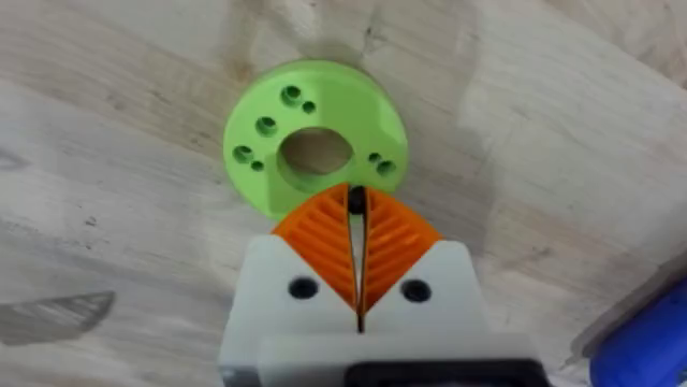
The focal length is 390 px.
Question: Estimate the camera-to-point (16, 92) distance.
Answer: 0.184 metres.

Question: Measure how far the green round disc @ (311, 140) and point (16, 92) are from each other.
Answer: 0.140 metres.

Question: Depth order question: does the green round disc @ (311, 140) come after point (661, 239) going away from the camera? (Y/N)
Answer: N.

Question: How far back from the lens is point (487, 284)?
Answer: 0.268 metres.

